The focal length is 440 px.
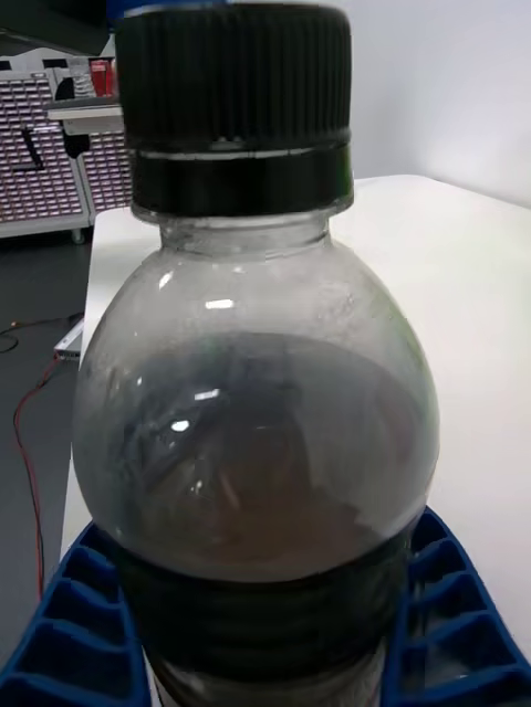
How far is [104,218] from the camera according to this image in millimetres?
680

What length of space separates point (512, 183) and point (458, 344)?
0.472 m

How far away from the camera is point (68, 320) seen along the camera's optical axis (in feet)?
7.347

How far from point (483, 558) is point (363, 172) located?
104.0cm

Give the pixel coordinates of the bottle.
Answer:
[254,420]

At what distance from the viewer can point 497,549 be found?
186 millimetres

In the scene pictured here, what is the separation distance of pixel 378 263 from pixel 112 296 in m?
0.278

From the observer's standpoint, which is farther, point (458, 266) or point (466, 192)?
point (466, 192)

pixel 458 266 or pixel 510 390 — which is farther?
pixel 458 266

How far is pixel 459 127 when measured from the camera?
28.66 inches

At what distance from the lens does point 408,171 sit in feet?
2.907

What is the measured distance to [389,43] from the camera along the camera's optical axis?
0.853 meters

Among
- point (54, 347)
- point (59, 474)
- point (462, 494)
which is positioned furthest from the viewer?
point (54, 347)

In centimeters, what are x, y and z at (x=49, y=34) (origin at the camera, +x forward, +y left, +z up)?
(29.5, 14.5, 22.2)

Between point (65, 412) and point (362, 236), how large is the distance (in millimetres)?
1428

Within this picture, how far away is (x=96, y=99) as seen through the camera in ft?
4.475

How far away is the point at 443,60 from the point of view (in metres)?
0.731

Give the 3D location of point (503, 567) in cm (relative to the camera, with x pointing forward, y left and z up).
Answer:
(17.9, -10.1, -8.8)
